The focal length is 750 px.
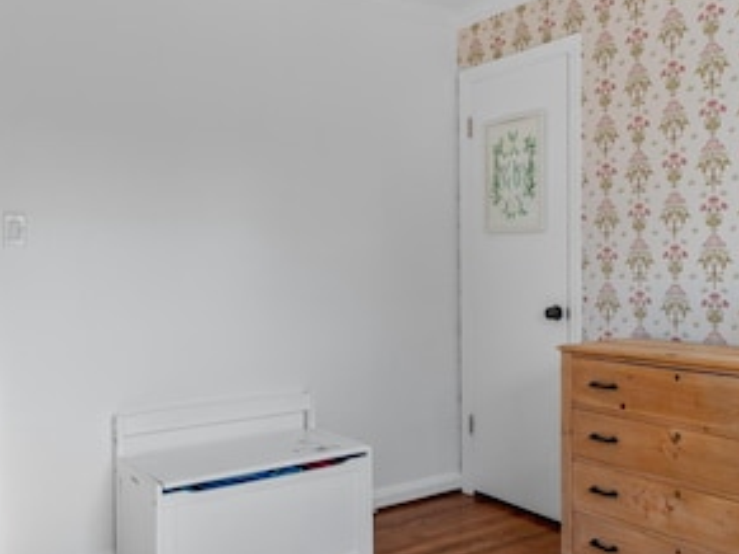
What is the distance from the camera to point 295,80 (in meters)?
3.33

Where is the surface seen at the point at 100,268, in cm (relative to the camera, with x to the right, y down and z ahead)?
(-102, -3, 286)

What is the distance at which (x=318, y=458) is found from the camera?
2.84 meters

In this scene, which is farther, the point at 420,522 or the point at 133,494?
the point at 420,522

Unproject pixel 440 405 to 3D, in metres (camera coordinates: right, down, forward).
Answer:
(0.36, 0.65, 3.80)

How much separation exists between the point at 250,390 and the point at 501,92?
5.97 ft

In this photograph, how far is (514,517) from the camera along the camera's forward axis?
135 inches

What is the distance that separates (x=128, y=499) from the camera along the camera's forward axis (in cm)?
277

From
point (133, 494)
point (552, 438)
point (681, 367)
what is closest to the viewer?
point (681, 367)

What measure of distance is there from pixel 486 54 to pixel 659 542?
2.37m

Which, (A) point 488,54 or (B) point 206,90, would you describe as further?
(A) point 488,54

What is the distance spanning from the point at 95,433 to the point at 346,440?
3.18 feet

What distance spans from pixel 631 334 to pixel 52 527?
2335 mm

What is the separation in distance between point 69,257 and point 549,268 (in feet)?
6.53

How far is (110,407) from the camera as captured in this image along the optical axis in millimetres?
2879

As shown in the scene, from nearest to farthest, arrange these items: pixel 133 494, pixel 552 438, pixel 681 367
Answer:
pixel 681 367 < pixel 133 494 < pixel 552 438

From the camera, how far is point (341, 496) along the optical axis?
2883 mm

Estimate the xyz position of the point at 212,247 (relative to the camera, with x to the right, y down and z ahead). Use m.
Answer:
(-0.65, -0.12, 3.12)

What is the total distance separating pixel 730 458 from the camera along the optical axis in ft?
7.13

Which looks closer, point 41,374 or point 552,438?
point 41,374

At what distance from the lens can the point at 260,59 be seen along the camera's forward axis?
3229mm

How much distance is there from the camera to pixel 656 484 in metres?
2.38

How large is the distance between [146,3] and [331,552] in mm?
2236
